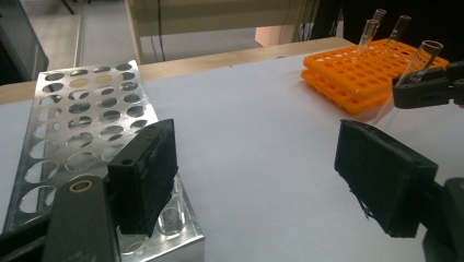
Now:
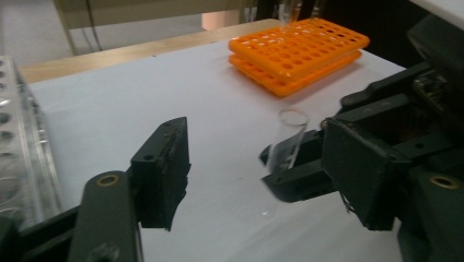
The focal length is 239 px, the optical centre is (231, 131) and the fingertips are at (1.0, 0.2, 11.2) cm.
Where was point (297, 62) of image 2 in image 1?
[372, 82]
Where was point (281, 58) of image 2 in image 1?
[357, 77]
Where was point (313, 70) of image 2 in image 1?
[388, 90]
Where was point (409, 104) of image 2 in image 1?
out of view
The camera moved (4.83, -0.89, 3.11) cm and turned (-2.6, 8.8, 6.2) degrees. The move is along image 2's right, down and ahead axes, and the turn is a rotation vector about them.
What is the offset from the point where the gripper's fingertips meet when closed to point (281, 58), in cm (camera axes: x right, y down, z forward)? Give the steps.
Match in image 1: (357, 77)
Lens distortion: small
Without the rotation = (357, 77) rotated by (2.6, -8.8, -6.2) degrees = (308, 59)
Disparity in x = 308 − 281 = 27 px
Pixels from centre = 308 − 231 = 77 px
Depth = (focal length × move right − pixels from centre × move ahead) / disparity = (239 × 4.83 − 77 × 3.11) / 27 = (1154.37 − 239.47) / 27 = 914.9 / 27 = 33.9 cm
Right of the camera = (x − centre x) × depth / focal length = (281 − 231) × 33.9 / 239 = 7.1 cm
Down from the camera = (y − centre y) × depth / focal length = (58 − 131) × 33.9 / 239 = -10.4 cm
Offset = (right, down, depth) − fingertips = (7.1, -10.4, 33.9) − (1.0, 0.2, 11.2) = (6.1, -10.6, 22.7) cm
Is that point where the fingertips would close? no
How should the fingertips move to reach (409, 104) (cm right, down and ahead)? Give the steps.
Match in image 1: out of view, so can't triangulate
Depth by eye ≈ 13.4 cm
Right of the camera = (x − centre x) × depth / focal length = (409 − 231) × 13.4 / 239 = 10.0 cm
Down from the camera = (y − centre y) × depth / focal length = (104 − 131) × 13.4 / 239 = -1.5 cm
Offset = (right, down, depth) − fingertips = (10.0, -1.5, 13.4) − (1.0, 0.2, 11.2) = (9.0, -1.7, 2.2) cm
Is that point where the fingertips would close? no
